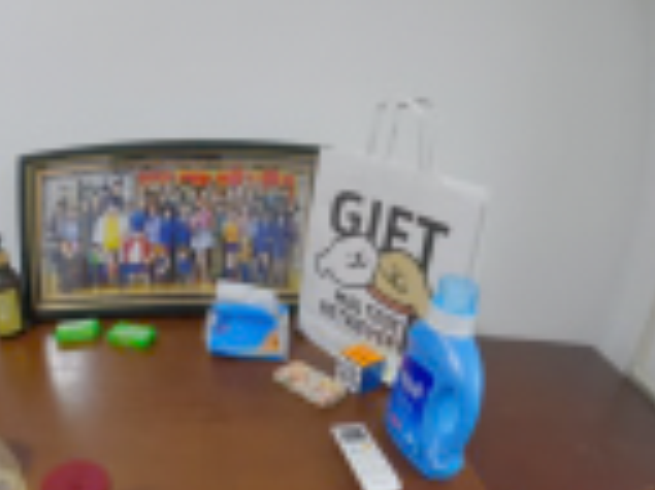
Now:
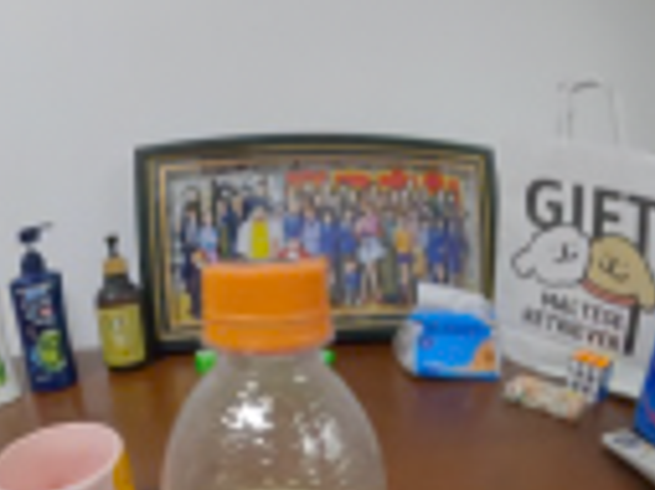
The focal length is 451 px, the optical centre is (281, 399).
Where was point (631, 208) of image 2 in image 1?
[420, 229]
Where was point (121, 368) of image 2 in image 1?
[5, 337]
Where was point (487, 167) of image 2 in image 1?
[322, 166]
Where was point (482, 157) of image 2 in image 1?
[316, 157]
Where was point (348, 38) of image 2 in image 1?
[212, 42]
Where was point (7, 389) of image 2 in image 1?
out of view
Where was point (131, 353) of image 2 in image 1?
[12, 325]
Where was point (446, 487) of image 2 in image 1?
[178, 453]
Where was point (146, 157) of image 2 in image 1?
[26, 163]
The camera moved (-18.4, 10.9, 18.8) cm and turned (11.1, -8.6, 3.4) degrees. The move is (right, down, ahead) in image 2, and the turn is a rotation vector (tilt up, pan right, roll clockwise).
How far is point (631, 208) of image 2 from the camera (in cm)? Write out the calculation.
In image 1: (420, 229)
Lens distortion: too large to triangulate
Depth by eye ≈ 41.1 cm
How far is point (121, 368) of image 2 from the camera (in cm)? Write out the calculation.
In image 1: (5, 337)
Lens distortion: too large to triangulate
Depth by eye ≈ 67.0 cm
